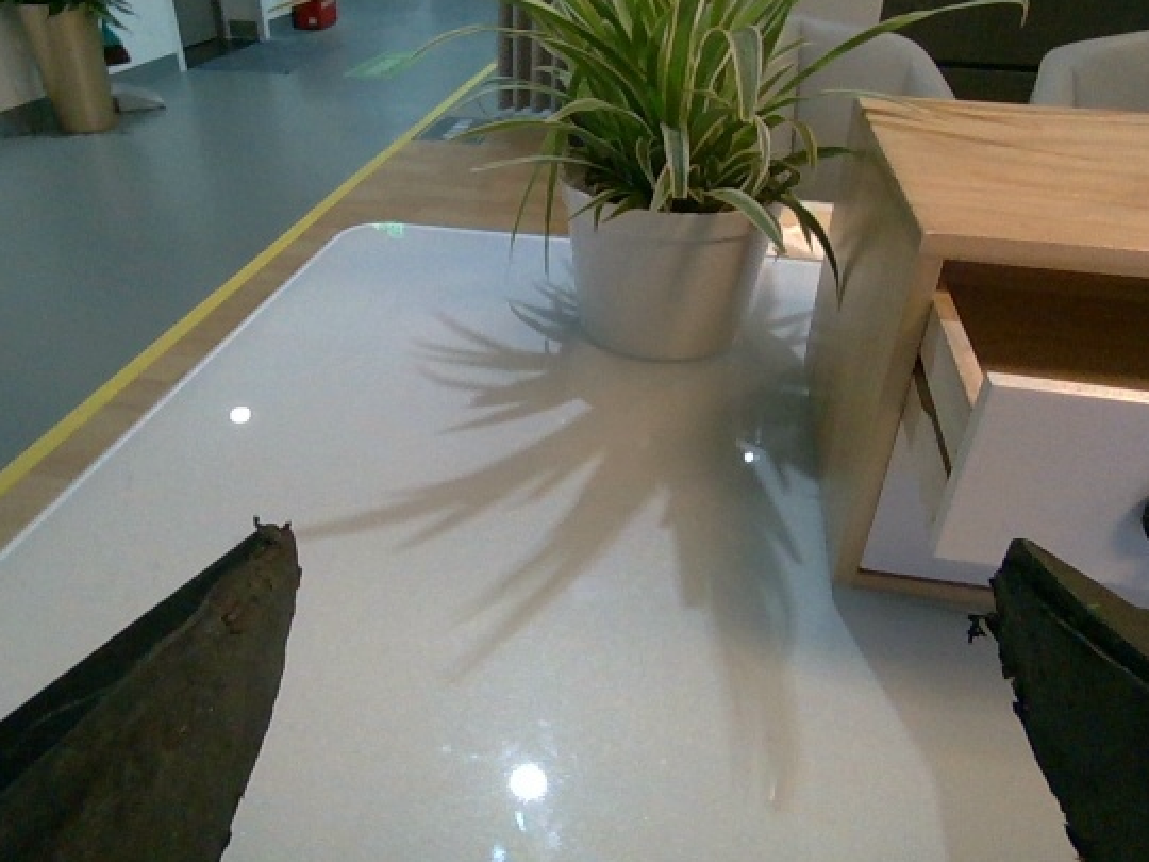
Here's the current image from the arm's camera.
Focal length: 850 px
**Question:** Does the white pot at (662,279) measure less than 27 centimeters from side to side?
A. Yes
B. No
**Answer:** A

